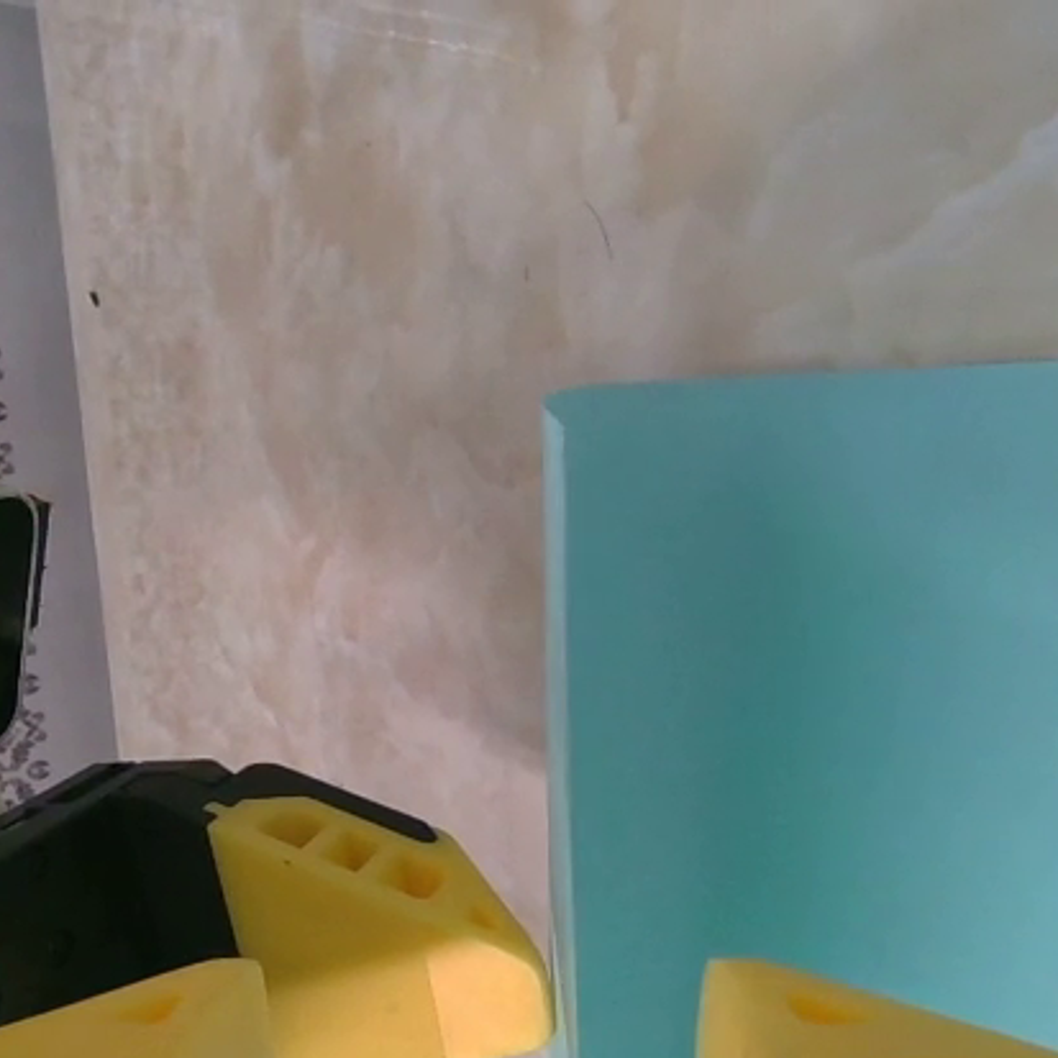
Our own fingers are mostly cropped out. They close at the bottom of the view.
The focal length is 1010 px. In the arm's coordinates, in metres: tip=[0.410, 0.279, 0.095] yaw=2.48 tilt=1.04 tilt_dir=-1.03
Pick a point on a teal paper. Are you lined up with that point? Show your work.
Teal paper: at (926, 680)
Where the gripper would land if lowered straight down: (1002, 838)
Offset right in the image ≈ -0.012 m
Offset up in the image ≈ 0.020 m
Image right, in the arm's axes = (cos(yaw), sin(yaw)) = (cos(2.48), sin(2.48)) = (-0.789, 0.614)
Image up, in the arm's axes = (-sin(yaw), cos(yaw)) = (-0.614, -0.789)
Move = offset right · image right + offset up · image up = -0.012 · (-0.789, 0.614) + 0.020 · (-0.614, -0.789) = (-0.003, -0.023) m
New position = tip + move = (0.410, 0.279) + (-0.003, -0.023) = (0.407, 0.256) m
Distance to move = √((-0.003)² + (-0.023)²) = 0.023 m
Lined up (within 0.02 m)? 0.023 ≥ 0.02, so no
